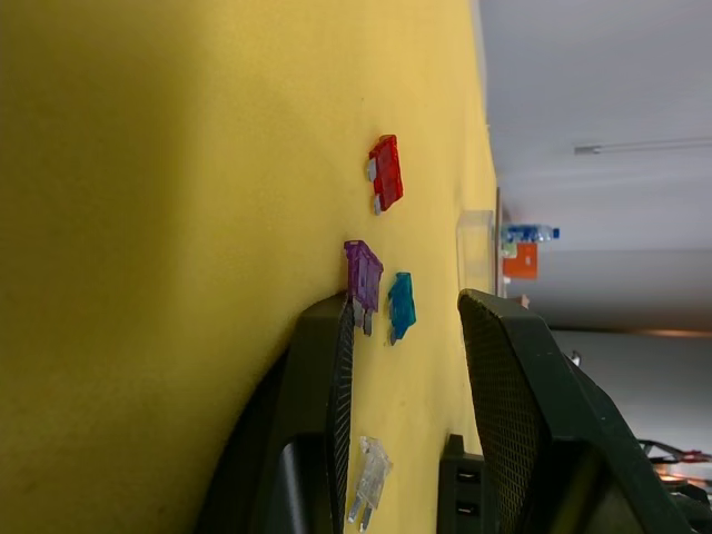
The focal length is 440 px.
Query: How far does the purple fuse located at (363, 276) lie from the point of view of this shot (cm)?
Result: Close to 10.5 cm.
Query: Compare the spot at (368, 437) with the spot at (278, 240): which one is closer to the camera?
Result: Looks like the spot at (278, 240).
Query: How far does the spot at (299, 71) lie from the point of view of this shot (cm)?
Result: Its depth is about 8.3 cm.
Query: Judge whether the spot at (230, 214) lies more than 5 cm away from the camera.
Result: Yes.
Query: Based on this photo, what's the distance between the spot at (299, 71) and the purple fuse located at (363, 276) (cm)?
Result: Around 4.7 cm.
